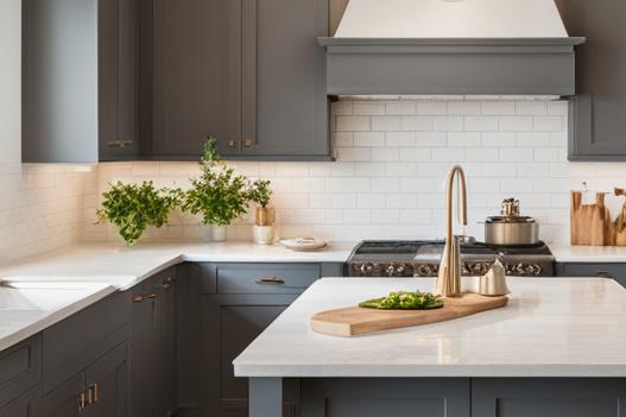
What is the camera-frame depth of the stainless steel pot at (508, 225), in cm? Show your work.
Opposite edges: (483, 224), (538, 224)
Physical size across the line of sight ~ 27.1 cm
Size in the image = 538 - 483 = 55 px
Focal length ~ 1100 px
Distance from the camera = focal length * physical size / size in the image = 1100 * 27.1 / 55 = 542.0 cm
